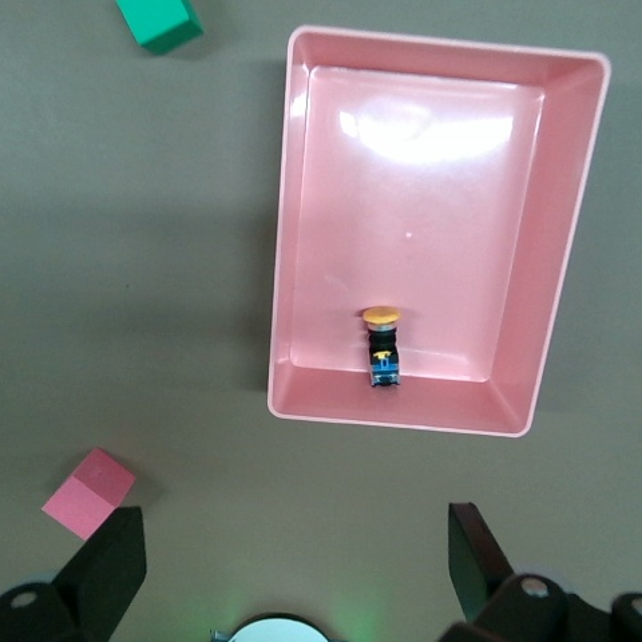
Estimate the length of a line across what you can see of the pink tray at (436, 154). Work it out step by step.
Real span: about 32.1 cm
Edges: (414, 427), (450, 42)
Apparent span = sqrt((450 - 414)^2 + (427 - 42)^2) = 387 px
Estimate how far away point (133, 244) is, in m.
0.525
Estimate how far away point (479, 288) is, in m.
0.533
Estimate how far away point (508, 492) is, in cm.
60.9
